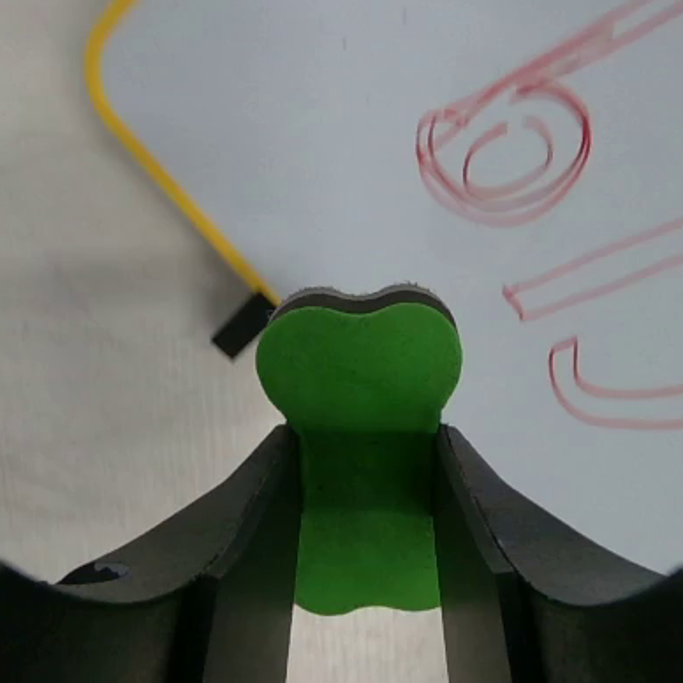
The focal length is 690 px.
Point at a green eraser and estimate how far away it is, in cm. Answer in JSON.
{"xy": [358, 437], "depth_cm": 13.6}
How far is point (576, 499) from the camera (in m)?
0.277
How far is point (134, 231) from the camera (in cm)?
27.8
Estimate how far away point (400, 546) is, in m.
0.143
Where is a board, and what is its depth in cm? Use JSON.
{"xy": [337, 85], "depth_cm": 23.2}
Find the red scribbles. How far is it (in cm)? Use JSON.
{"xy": [513, 146], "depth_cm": 23.1}
